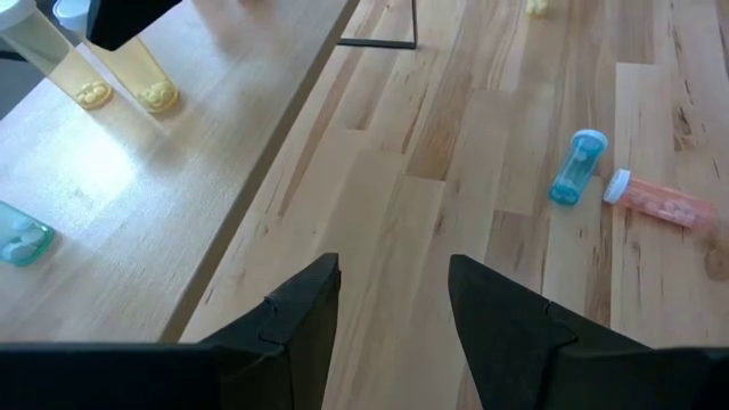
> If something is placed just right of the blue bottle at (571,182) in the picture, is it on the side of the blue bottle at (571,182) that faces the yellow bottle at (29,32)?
No.
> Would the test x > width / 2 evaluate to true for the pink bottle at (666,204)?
Yes.
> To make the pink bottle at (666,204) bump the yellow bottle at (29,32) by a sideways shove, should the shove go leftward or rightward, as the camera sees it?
Leftward.
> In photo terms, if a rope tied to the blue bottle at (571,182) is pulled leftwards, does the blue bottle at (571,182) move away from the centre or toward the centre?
Toward the centre.
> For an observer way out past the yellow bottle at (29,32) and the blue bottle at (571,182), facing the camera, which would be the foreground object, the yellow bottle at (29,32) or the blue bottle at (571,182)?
The blue bottle.
